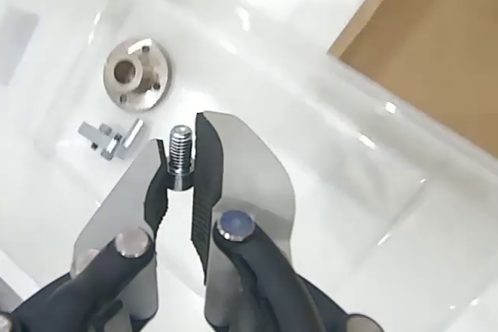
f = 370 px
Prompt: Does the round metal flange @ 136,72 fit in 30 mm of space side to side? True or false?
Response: False.

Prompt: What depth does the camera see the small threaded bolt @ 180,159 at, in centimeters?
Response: 11.6 cm.

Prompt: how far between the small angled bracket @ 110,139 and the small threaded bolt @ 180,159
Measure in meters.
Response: 0.181 m.

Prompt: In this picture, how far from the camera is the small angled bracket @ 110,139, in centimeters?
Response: 28.6 cm.

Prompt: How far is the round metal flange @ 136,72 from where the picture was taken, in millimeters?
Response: 269 mm.

